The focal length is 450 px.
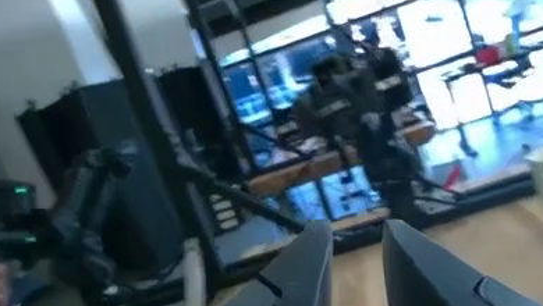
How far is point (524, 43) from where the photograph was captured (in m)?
4.131

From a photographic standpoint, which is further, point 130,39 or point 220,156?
point 220,156

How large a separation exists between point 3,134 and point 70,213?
3611 mm

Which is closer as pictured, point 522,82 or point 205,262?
point 205,262

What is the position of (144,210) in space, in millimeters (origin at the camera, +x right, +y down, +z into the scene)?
(-813, 377, 3052)

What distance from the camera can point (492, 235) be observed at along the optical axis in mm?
621

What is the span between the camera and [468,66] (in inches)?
167.72

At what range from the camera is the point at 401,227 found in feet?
0.327

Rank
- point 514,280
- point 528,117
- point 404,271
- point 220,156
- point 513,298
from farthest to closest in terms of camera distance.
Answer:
point 528,117
point 220,156
point 514,280
point 404,271
point 513,298

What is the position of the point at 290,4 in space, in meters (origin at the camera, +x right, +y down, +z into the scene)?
(0.198, -1.446, 4.497)

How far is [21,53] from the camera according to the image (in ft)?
12.841

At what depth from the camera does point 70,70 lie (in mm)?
3888

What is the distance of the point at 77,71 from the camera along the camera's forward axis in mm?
3882

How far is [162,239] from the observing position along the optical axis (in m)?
3.059

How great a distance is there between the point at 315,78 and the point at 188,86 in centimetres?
312.9

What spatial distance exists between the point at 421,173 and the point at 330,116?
0.874 feet

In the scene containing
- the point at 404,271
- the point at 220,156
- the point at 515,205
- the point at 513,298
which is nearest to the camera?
the point at 513,298

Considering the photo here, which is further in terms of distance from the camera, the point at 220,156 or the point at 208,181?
the point at 220,156

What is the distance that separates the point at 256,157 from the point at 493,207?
1.680m

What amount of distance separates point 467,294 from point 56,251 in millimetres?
882

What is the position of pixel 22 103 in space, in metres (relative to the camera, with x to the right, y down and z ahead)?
(-2.001, -0.398, 3.946)

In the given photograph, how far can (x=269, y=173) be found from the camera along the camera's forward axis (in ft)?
6.512

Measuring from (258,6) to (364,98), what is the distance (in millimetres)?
4229
